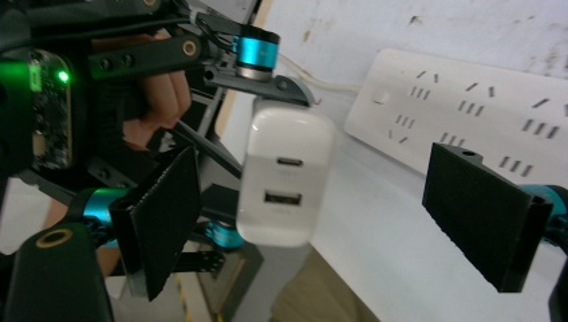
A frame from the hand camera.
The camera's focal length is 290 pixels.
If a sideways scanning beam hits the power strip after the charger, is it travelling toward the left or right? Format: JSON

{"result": "right"}

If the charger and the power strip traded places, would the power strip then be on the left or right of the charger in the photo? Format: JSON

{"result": "left"}

